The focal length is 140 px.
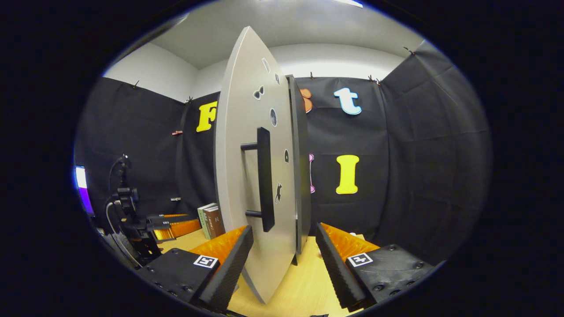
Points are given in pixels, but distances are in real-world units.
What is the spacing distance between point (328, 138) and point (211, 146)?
809mm

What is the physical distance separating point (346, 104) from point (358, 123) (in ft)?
0.575

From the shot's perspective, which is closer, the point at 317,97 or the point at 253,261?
the point at 253,261

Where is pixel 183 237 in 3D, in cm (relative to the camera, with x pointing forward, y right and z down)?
(55.3, -58.0, 49.5)

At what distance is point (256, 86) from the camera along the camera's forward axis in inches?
8.49

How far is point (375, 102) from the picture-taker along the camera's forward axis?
78.5 cm

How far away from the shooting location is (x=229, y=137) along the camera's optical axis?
0.147 meters

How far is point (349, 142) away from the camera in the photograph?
826 mm

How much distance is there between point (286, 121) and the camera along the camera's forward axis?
38.8 centimetres

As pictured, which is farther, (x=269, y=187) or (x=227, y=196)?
(x=269, y=187)

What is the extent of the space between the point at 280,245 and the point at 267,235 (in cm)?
9.8

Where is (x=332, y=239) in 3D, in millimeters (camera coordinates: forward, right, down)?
(102, 44, 78)

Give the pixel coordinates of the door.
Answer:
(257, 176)

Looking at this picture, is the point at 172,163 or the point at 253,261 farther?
the point at 172,163

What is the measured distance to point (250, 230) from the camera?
13.8 cm

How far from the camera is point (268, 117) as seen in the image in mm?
261

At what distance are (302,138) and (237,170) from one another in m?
0.397

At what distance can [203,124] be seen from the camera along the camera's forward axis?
36.89 inches
